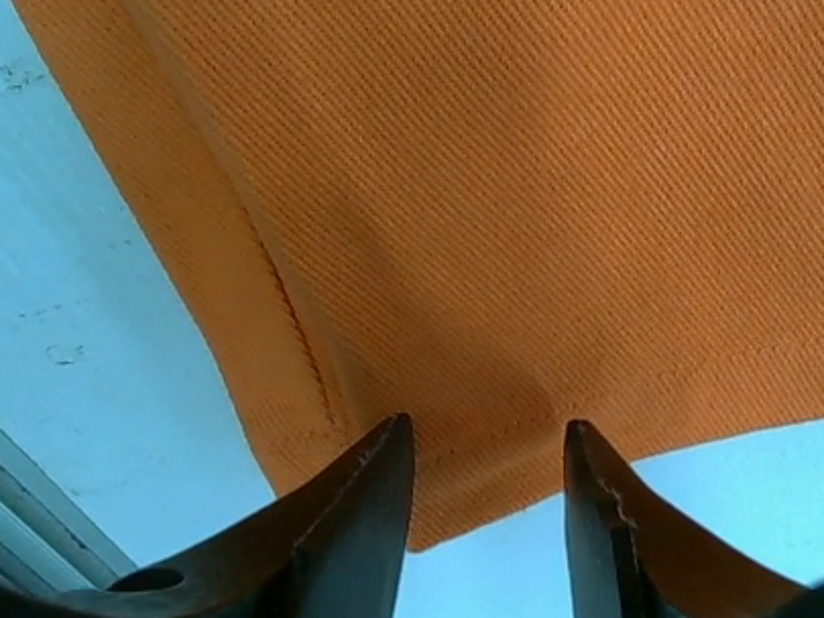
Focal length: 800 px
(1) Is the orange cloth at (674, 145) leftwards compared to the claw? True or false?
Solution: False
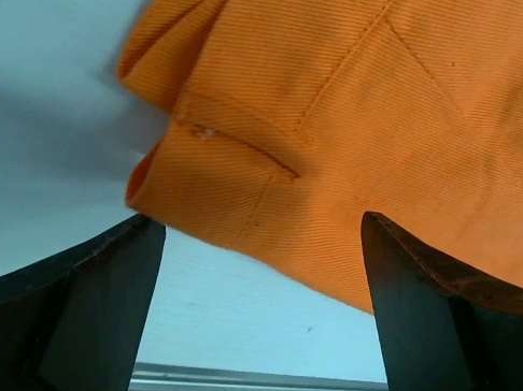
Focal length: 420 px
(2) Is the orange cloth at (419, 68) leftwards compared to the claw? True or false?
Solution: False
